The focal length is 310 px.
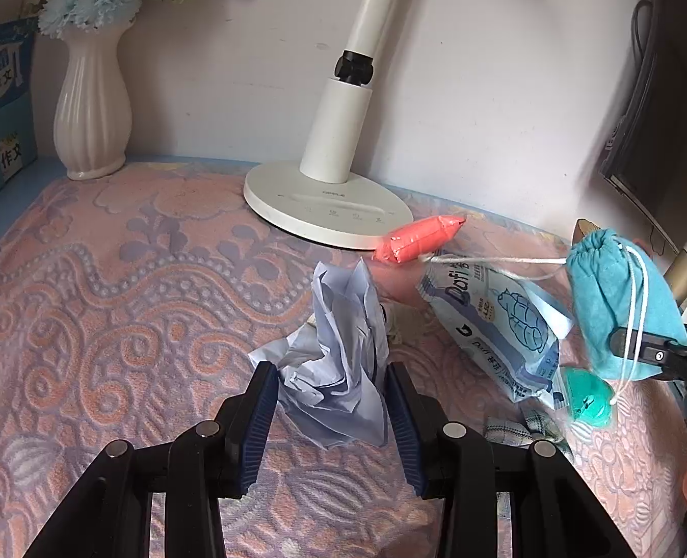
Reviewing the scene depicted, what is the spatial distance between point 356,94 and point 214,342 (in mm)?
230

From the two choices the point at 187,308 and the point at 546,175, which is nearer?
the point at 187,308

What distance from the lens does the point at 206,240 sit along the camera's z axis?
0.197 metres

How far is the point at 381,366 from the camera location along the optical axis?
114 mm

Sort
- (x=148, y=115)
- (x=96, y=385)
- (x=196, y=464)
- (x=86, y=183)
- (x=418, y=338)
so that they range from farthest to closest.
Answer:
(x=148, y=115), (x=86, y=183), (x=418, y=338), (x=96, y=385), (x=196, y=464)

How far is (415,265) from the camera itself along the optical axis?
241 mm

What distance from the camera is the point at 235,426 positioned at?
0.077 m

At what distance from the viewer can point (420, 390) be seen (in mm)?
162

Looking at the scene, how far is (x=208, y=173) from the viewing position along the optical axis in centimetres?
27.0

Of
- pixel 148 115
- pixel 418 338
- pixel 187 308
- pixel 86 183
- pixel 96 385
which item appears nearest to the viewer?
pixel 96 385

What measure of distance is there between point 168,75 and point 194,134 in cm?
8.1

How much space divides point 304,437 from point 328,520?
0.040 metres

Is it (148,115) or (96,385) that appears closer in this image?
(96,385)

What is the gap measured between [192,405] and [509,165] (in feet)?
1.548

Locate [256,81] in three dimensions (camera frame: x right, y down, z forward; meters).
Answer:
(-0.090, -0.213, 0.279)

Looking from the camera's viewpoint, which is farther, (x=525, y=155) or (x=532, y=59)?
(x=525, y=155)

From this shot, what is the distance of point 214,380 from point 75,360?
0.244 ft

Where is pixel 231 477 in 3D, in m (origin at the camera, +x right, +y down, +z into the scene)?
(-0.027, 0.048, 0.061)

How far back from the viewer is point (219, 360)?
0.456 feet

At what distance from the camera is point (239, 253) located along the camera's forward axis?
0.198 m

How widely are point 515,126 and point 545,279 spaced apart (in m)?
0.215

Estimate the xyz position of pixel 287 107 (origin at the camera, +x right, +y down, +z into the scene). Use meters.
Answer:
(-0.059, -0.190, 0.305)

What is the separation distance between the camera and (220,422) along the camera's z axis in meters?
0.079
